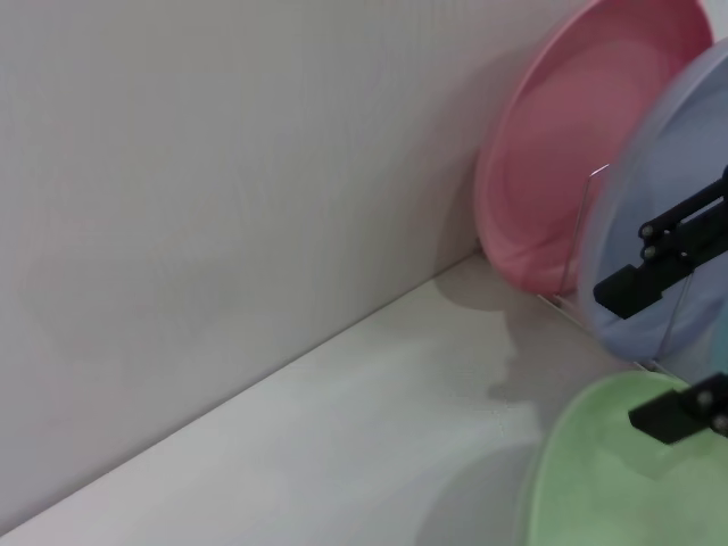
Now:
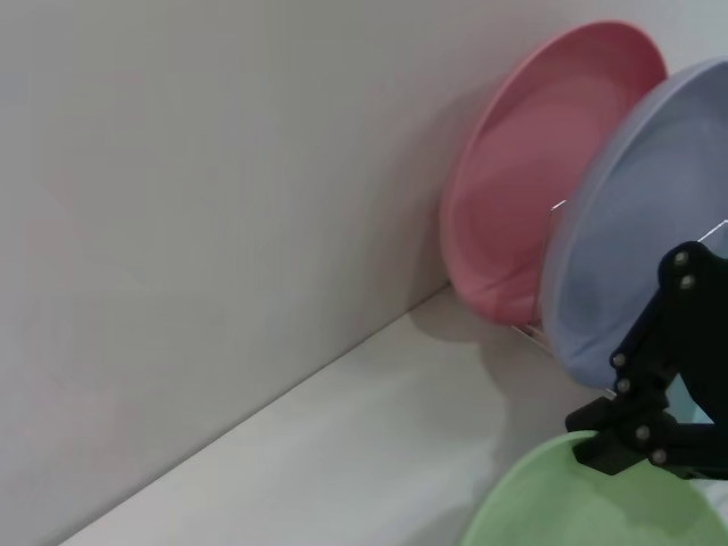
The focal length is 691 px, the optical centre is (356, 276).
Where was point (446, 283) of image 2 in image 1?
[473, 251]
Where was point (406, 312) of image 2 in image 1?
[431, 278]
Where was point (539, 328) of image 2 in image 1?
[569, 296]
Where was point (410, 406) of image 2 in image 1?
[432, 371]
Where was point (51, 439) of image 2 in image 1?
[73, 382]
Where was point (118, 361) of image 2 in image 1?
[144, 306]
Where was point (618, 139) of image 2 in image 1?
[671, 96]
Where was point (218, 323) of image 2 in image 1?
[245, 275]
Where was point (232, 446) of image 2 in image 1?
[251, 402]
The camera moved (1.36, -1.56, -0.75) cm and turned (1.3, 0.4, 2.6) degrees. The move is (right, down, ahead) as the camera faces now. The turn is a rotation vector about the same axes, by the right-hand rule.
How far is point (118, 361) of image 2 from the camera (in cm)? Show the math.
Same point in image 1: (144, 306)
Lens distortion: small
Corrected for the turn = (144, 306) rotated by (-1.3, -0.4, -2.6) degrees = (140, 332)
Shift in y = 332 - 361 = -29 px
Pixels from centre = 332 - 276 = 56 px
Depth = (focal length × move down - pixels from centre × move ahead) / shift = (691 × (-1.56) - 56 × (-0.75)) / (-29) = (-1077.96 - (-42)) / (-29) = -1035.96 / (-29) = 35.7 cm
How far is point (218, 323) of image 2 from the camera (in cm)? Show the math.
Same point in image 1: (245, 275)
Lens distortion: small
Corrected for the turn = (245, 275) rotated by (-1.3, -0.4, -2.6) degrees = (240, 296)
Shift in y = 296 - 323 = -27 px
Pixels from centre = 296 - 276 = 20 px
Depth = (focal length × move down - pixels from centre × move ahead) / shift = (691 × (-1.56) - 20 × (-0.75)) / (-27) = (-1077.96 - (-15)) / (-27) = -1062.96 / (-27) = 39.4 cm
